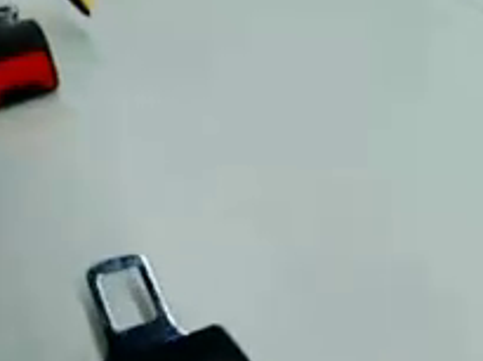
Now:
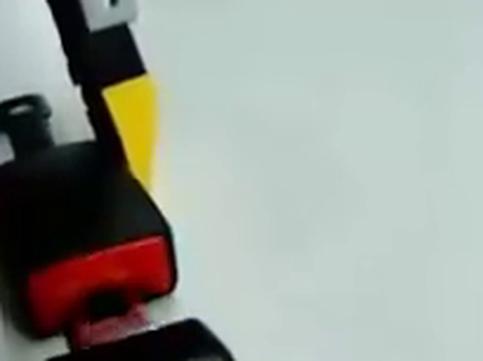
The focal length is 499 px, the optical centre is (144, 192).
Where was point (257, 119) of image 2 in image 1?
[142, 4]
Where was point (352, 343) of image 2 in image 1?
[171, 96]
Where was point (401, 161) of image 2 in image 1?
[236, 16]
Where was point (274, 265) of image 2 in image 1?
[132, 68]
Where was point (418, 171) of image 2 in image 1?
[246, 20]
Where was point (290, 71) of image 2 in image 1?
out of view
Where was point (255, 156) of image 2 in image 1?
[134, 23]
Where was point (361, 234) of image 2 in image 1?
[192, 51]
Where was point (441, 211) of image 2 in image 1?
[255, 38]
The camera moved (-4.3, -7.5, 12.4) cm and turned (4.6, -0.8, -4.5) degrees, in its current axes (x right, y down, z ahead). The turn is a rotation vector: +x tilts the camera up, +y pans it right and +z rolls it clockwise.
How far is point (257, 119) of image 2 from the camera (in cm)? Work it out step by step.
Match in image 1: (142, 4)
Lens distortion: too large to triangulate
Depth ≈ 24.4 cm
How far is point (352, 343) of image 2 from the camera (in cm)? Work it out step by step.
Match in image 1: (171, 96)
Lens distortion: too large to triangulate
Depth ≈ 14.0 cm
